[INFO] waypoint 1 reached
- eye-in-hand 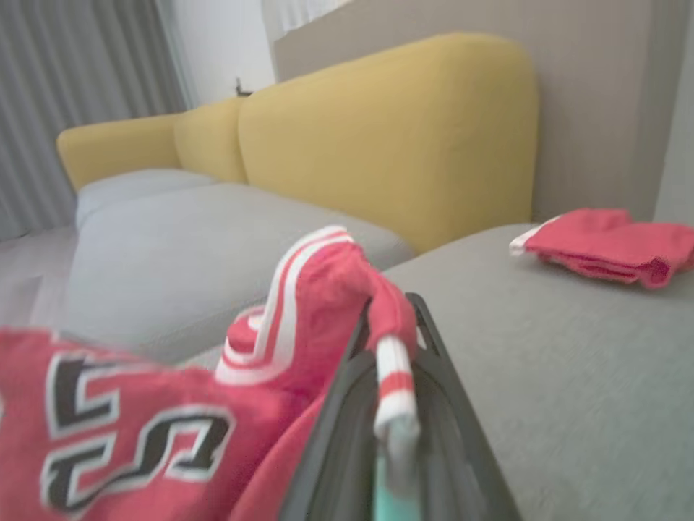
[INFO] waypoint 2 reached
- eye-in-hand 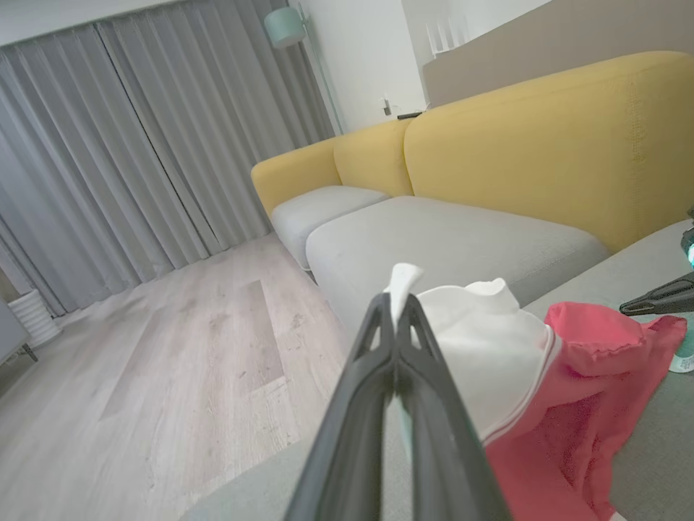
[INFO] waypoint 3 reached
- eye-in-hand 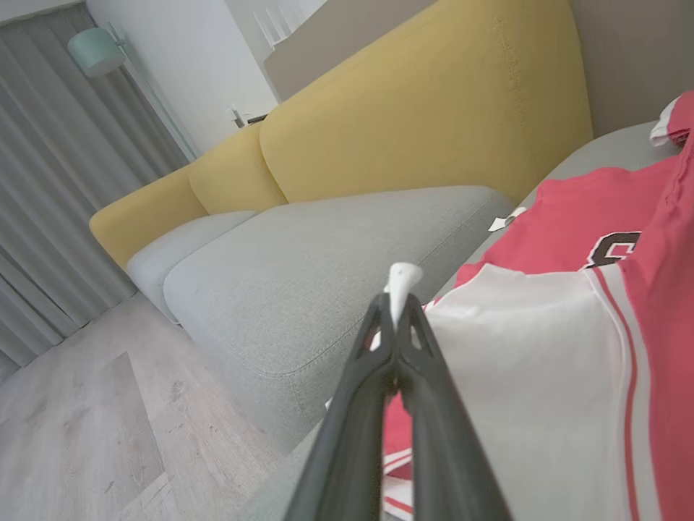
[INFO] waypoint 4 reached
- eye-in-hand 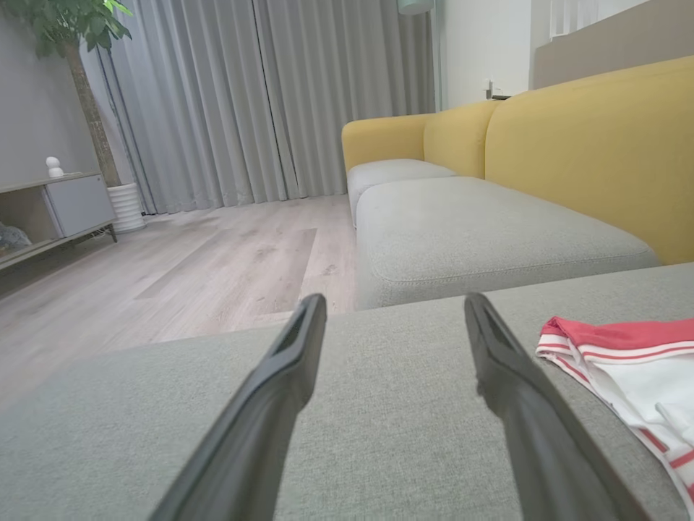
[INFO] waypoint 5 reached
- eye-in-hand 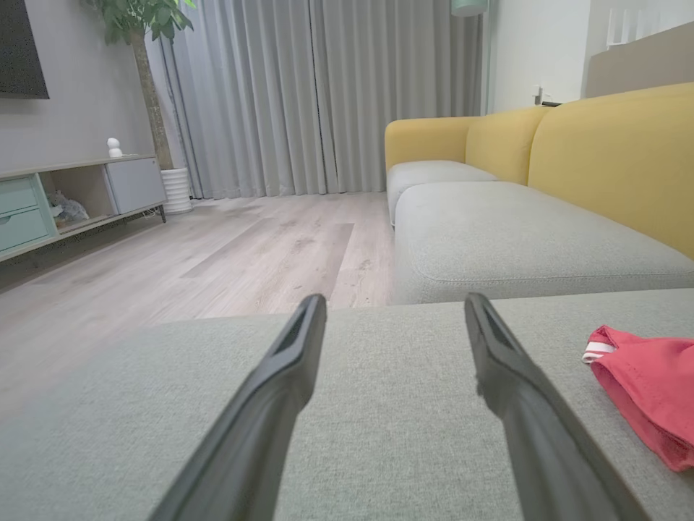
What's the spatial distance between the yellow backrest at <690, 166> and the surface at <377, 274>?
1.06 m
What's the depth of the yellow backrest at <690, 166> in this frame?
0.64 m
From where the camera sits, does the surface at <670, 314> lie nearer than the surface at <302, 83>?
Yes
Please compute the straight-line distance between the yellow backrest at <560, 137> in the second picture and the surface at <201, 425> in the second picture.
1.34 m
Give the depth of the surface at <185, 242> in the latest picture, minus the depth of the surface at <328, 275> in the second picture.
1.06 m
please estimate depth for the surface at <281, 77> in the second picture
3.36 m
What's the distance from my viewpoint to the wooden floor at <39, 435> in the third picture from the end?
1.51 m
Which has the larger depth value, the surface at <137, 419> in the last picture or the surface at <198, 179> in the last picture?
The surface at <198, 179> in the last picture
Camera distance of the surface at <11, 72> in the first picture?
2.59 m
